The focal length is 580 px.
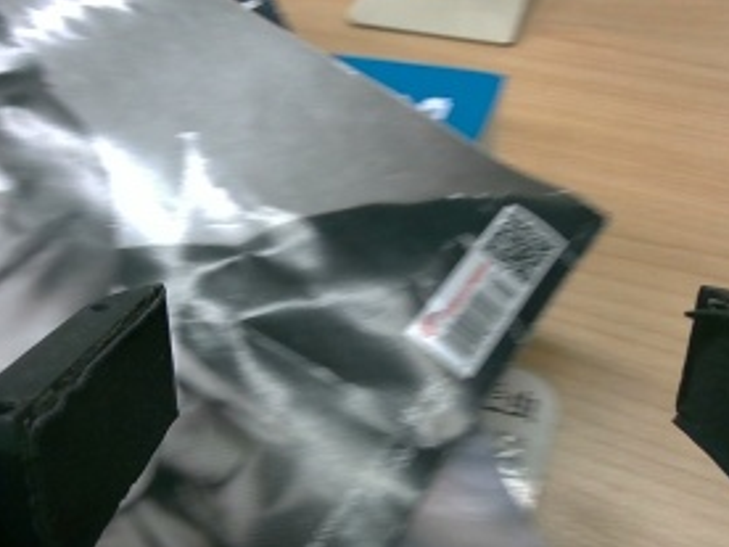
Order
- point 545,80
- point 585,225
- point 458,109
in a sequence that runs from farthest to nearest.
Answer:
point 545,80
point 458,109
point 585,225

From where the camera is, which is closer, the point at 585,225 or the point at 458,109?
the point at 585,225

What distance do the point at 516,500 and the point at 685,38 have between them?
197 millimetres

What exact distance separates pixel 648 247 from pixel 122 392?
160mm

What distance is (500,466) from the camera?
0.139m

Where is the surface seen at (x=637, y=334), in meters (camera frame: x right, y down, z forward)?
(0.078, 0.017, 0.163)

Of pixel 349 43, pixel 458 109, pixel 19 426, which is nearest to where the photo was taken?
pixel 19 426

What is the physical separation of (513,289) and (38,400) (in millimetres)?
89

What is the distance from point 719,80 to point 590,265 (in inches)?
3.88

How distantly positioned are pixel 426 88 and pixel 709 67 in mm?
123

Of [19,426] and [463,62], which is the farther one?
[463,62]

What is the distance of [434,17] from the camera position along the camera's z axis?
0.858ft

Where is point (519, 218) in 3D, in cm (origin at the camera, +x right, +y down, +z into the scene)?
(3.5, -1.2, 12.8)

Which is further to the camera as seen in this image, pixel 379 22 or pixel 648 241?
pixel 379 22

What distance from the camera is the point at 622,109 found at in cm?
21.1

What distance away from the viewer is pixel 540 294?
12.0 cm

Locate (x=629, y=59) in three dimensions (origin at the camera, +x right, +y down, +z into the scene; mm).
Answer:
(106, -85, 226)

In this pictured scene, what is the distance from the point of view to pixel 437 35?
0.255 m

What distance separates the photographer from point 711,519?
13.4 centimetres

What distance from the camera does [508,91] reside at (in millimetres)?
228

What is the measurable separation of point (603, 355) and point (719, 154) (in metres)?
0.088

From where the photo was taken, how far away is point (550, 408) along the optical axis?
0.145 meters

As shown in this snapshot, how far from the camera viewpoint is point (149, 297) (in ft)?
0.280
